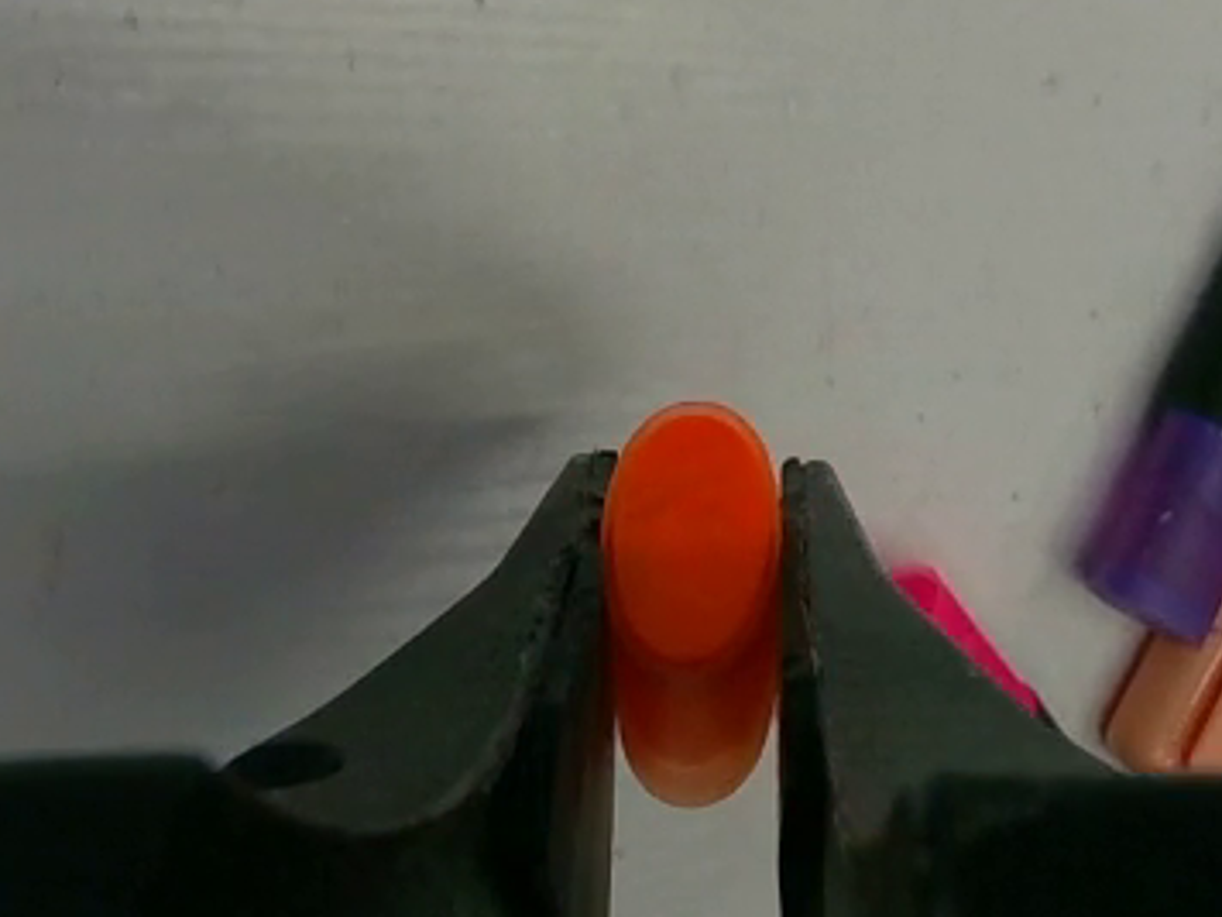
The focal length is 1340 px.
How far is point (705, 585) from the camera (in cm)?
11.3
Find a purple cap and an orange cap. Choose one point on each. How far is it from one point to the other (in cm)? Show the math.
Purple cap: at (1189, 489), depth ≈ 21.1 cm
Orange cap: at (695, 499), depth ≈ 11.7 cm
Gap in the image plane ≈ 7.2 cm
Depth gap = 21.1 - 11.7 = 9.4 cm
Total distance = sqrt(gap in the image plane^2 + depth gap^2) = sqrt(7.2^2 + 9.4^2) = 11.8 cm
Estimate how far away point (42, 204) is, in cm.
13.2
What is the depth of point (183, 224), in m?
0.139
